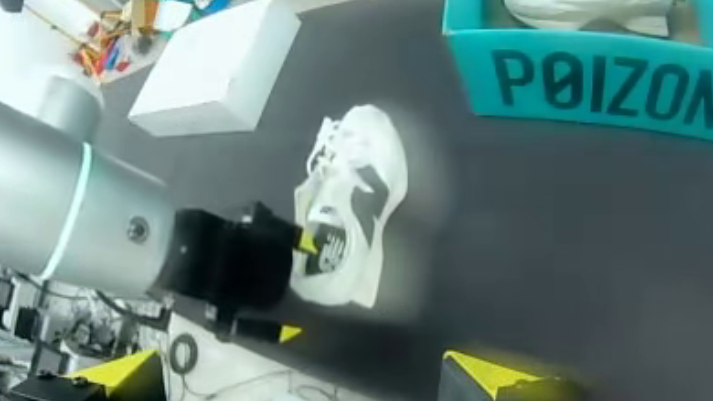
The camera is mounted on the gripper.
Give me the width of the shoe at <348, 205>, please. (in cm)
12.7 cm.
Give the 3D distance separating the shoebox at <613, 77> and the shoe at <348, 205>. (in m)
0.354 m.
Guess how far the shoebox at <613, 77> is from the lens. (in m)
0.302 m.
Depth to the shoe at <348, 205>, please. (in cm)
45.9 cm.
